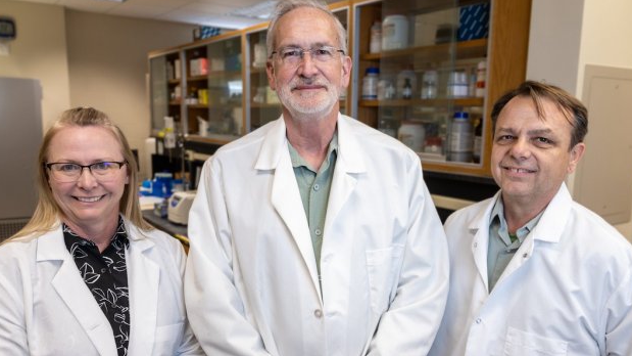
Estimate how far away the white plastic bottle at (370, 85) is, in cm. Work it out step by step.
Opposite edges: (371, 66), (368, 99)
Actual size: about 17.7 cm
Size in pixels = sqrt((371 - 368)^2 + (99 - 66)^2) = 33 px
Focal length: about 540 px
Distance from the camera = focal length * actual size / size in pixels = 540 * 17.7 / 33 = 289.6 cm
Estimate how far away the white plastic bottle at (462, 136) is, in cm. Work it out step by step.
Opposite edges: (462, 110), (459, 162)
Actual size: about 23.9 cm
Size in pixels = sqrt((462 - 459)^2 + (162 - 110)^2) = 52 px
Distance from the camera = focal length * actual size / size in pixels = 540 * 23.9 / 52 = 248.2 cm
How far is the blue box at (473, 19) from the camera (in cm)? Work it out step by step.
Opposite edges: (473, 3), (473, 39)
Actual size: about 16.1 cm
Size in pixels = 39 - 3 = 36 px
Distance from the camera = focal length * actual size / size in pixels = 540 * 16.1 / 36 = 241.5 cm
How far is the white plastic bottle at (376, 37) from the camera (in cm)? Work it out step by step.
Opposite edges: (376, 21), (375, 53)
Actual size: about 17.1 cm
Size in pixels = sqrt((376 - 375)^2 + (53 - 21)^2) = 32 px
Distance from the camera = focal length * actual size / size in pixels = 540 * 17.1 / 32 = 288.6 cm
